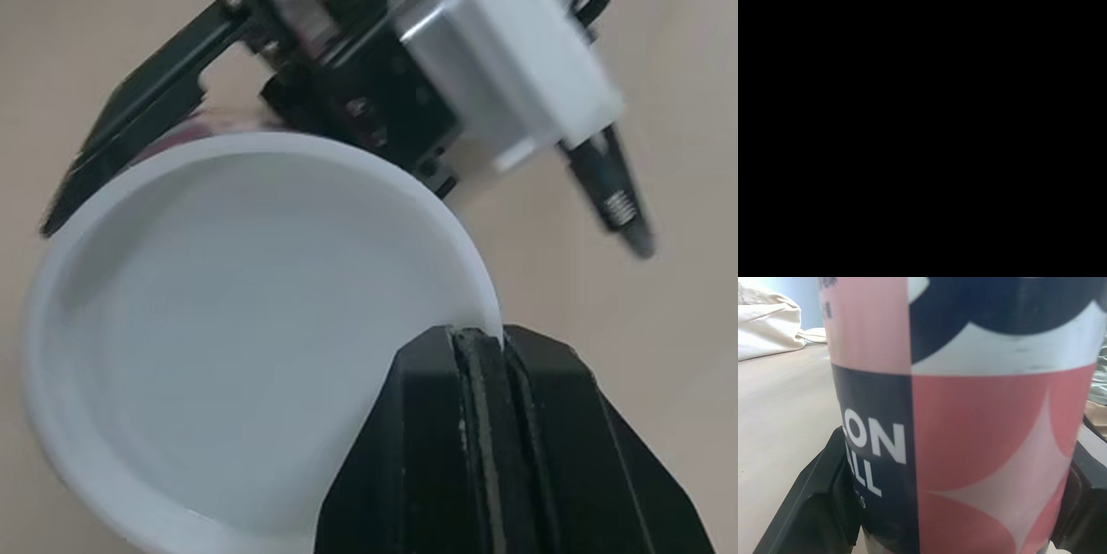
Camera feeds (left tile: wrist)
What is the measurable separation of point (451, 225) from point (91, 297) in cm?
5.0

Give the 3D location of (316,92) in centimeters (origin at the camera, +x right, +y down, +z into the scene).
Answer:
(-1.3, -4.4, 17.1)

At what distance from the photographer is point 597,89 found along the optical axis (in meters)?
0.143

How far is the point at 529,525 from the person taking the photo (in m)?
0.060

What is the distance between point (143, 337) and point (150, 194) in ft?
0.069

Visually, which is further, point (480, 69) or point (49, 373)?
point (480, 69)

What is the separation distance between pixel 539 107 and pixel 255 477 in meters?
0.091

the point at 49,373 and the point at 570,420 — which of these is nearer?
the point at 570,420

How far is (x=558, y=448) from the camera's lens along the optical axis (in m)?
0.065

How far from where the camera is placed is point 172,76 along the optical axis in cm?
15.0

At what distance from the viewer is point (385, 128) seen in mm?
174

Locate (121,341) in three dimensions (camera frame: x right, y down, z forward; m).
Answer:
(-0.035, 0.009, 0.103)

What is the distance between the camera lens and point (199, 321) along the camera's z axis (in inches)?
4.08

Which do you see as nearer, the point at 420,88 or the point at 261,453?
the point at 261,453

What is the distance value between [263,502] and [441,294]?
0.041m

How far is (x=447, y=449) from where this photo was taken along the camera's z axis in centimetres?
6.6

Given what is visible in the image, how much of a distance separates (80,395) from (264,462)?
0.028 metres

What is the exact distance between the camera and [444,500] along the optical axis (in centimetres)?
6.1

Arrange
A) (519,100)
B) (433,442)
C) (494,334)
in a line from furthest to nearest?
(519,100), (494,334), (433,442)

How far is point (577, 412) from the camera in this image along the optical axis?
0.227 ft

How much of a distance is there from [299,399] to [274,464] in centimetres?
1.1

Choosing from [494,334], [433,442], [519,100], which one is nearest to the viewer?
[433,442]

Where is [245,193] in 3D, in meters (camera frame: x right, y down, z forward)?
(-0.017, -0.011, 0.098)
